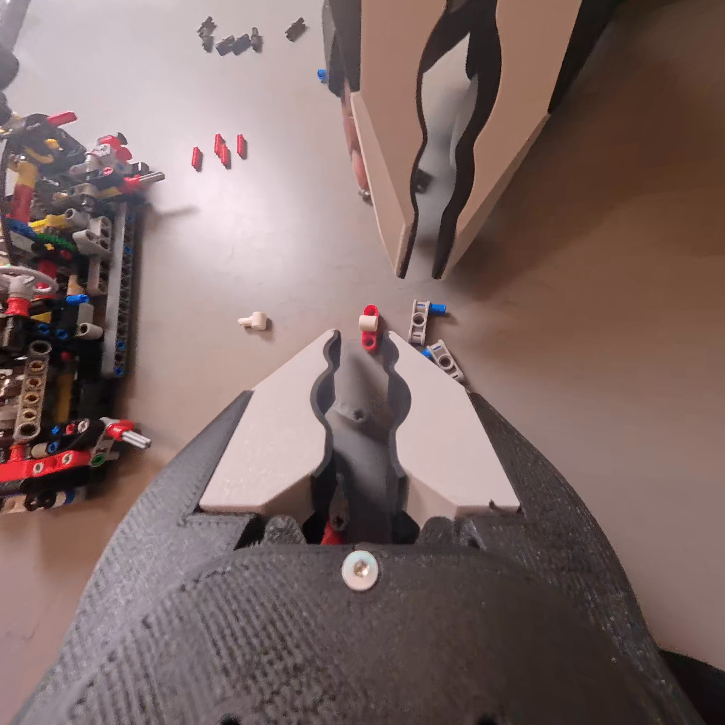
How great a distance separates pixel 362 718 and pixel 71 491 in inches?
7.50

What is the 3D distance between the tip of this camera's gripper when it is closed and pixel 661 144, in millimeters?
181

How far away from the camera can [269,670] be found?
0.040 metres

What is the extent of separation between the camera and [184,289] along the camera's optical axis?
0.188 metres

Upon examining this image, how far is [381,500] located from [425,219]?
149 mm

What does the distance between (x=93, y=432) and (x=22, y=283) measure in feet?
0.252

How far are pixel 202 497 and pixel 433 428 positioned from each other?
57mm

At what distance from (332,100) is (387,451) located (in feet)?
0.740

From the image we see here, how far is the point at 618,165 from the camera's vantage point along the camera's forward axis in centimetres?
15.7

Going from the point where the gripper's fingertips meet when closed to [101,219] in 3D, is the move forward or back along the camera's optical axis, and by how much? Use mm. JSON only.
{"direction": "forward", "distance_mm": 34}

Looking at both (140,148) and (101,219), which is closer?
(101,219)

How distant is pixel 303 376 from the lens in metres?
0.102

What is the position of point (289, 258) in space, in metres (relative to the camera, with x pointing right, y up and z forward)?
(-0.043, 0.062, 0.180)

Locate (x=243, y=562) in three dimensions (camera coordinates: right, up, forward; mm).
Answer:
(-20, -33, 51)

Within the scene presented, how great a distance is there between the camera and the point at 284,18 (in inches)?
8.97

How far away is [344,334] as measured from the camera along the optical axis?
0.163 m

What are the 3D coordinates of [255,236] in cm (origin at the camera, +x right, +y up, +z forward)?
(-6.6, 7.8, 18.8)

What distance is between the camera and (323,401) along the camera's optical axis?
10.3cm

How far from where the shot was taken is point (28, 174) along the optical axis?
0.175 m

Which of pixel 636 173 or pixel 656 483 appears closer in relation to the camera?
pixel 656 483

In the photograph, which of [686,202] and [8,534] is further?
[8,534]

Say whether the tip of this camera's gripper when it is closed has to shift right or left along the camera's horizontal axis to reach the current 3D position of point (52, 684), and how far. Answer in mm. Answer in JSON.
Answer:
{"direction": "left", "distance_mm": 42}

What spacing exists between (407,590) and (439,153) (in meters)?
0.208

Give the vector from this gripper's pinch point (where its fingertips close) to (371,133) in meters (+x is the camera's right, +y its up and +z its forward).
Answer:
(0.003, 0.063, -0.050)

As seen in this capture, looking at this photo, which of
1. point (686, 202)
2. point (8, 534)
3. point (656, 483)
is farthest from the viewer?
point (8, 534)

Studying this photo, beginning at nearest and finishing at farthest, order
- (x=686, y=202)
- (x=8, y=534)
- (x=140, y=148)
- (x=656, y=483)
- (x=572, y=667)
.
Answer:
(x=572, y=667) < (x=656, y=483) < (x=686, y=202) < (x=8, y=534) < (x=140, y=148)

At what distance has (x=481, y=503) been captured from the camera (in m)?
0.064
